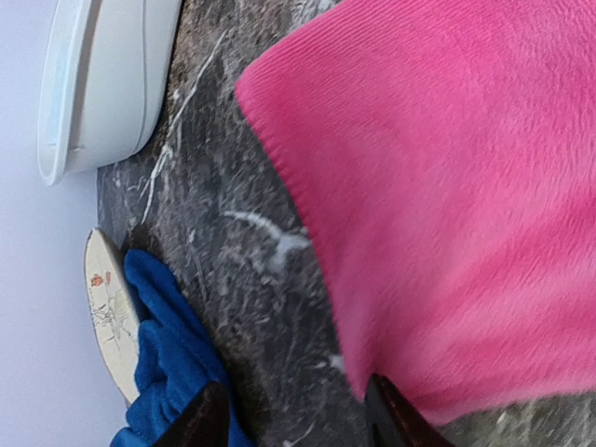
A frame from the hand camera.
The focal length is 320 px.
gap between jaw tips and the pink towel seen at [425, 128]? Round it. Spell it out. nine centimetres
